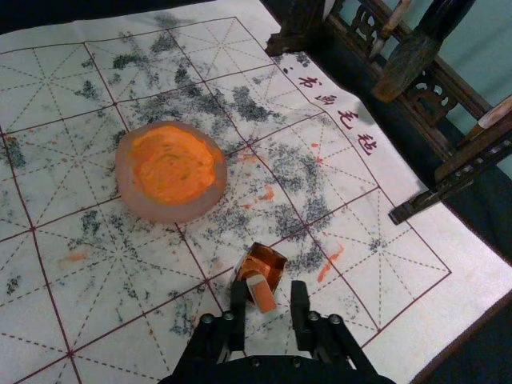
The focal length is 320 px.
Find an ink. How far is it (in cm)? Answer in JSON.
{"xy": [173, 165], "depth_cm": 27.3}
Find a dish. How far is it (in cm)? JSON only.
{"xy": [127, 179], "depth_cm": 25.7}
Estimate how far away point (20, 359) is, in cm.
19.8
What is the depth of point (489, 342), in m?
0.26
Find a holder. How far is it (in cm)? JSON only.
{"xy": [274, 261], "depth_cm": 21.1}
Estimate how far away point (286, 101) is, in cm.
35.6
